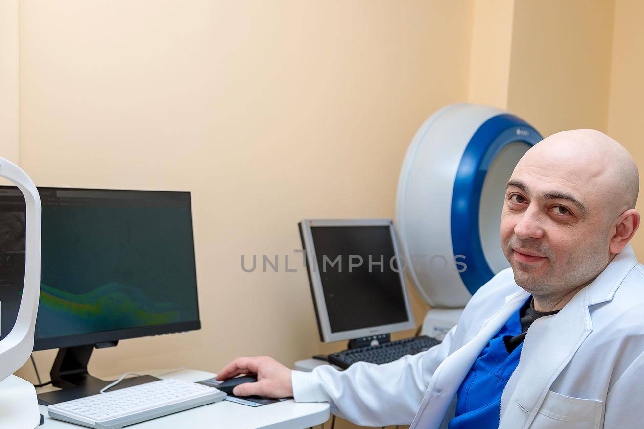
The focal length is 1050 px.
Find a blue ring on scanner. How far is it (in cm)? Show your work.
Location: (473, 190)
Opposite edges: (461, 279), (499, 115)
Apparent size = sqrt((499 - 461)**2 + (279 - 115)**2) = 168 px
Real size ~ 50.1 cm
Depth = focal length * real size / apparent size = 1050 * 50.1 / 168 = 313.1 cm
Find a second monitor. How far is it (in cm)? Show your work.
Location: (355, 279)
Opposite edges: (330, 219), (382, 337)
Apparent size = sqrt((382 - 330)**2 + (337 - 219)**2) = 129 px
Real size ~ 37.5 cm
Depth = focal length * real size / apparent size = 1050 * 37.5 / 129 = 305.2 cm
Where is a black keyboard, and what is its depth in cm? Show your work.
Location: (382, 352)
Opposite edges: (328, 361), (439, 342)
Apparent size = sqrt((439 - 328)**2 + (361 - 342)**2) = 113 px
Real size ~ 31.7 cm
Depth = focal length * real size / apparent size = 1050 * 31.7 / 113 = 294.6 cm
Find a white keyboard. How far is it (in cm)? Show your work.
Location: (135, 404)
Opposite edges: (50, 415), (223, 392)
Apparent size = sqrt((223 - 50)**2 + (415 - 392)**2) = 175 px
Real size ~ 38.1 cm
Depth = focal length * real size / apparent size = 1050 * 38.1 / 175 = 228.6 cm
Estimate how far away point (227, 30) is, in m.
2.904
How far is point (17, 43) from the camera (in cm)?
248.4
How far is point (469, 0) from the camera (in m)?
3.696
